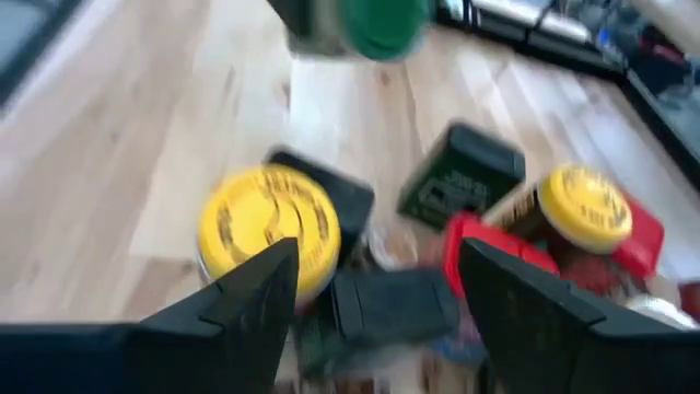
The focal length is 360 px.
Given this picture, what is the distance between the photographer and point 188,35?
1.077 ft

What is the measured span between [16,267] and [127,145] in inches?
3.79

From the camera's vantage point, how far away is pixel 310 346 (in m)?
0.171

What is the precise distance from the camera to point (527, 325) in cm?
7.4

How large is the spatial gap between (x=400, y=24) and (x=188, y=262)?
0.569 ft

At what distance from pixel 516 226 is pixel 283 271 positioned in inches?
6.58

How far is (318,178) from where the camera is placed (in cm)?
17.6

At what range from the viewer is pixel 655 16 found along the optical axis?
0.348 meters

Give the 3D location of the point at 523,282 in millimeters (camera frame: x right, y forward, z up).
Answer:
(37, 75, -19)

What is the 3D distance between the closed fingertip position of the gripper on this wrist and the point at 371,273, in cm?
4.6

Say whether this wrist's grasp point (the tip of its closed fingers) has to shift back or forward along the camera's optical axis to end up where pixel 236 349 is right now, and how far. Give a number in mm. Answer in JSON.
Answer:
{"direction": "back", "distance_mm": 46}

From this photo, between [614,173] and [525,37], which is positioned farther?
[525,37]

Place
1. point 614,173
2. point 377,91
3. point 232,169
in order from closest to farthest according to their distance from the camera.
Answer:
point 232,169, point 377,91, point 614,173

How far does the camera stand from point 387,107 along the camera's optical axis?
1.176 feet

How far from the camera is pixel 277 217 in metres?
0.124

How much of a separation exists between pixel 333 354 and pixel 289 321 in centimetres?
6.4

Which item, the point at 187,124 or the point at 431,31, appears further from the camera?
the point at 431,31

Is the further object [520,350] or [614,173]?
[614,173]

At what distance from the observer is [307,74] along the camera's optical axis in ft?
1.145

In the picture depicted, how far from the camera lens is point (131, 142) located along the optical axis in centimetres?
24.5

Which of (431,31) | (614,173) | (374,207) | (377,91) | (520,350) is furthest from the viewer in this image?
(431,31)

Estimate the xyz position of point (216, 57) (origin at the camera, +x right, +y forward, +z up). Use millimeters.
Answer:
(-121, 322, 126)

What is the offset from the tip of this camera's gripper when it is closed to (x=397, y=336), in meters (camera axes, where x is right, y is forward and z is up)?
(0.009, 0.034, -0.038)

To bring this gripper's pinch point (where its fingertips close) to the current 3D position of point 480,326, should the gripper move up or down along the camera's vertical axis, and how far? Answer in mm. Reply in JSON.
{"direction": "down", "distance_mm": 18}

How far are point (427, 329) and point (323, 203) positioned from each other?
69mm

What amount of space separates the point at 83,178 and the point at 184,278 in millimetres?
92

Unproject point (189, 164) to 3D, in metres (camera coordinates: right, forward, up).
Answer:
(-0.112, 0.249, 0.022)
